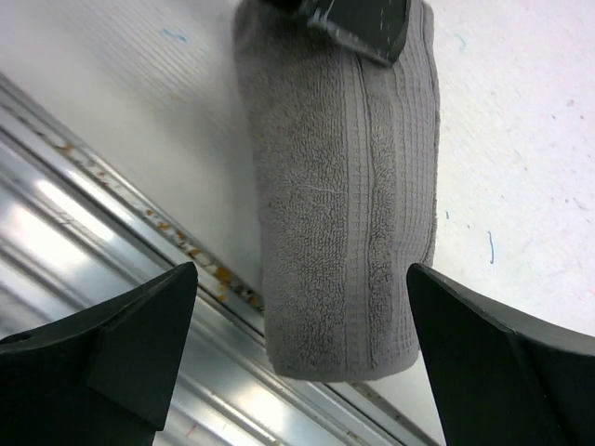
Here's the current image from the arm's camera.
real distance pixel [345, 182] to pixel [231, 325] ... 12.4cm
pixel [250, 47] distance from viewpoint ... 16.9cm
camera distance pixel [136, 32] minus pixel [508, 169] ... -6.0cm
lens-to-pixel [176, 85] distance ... 21.6cm
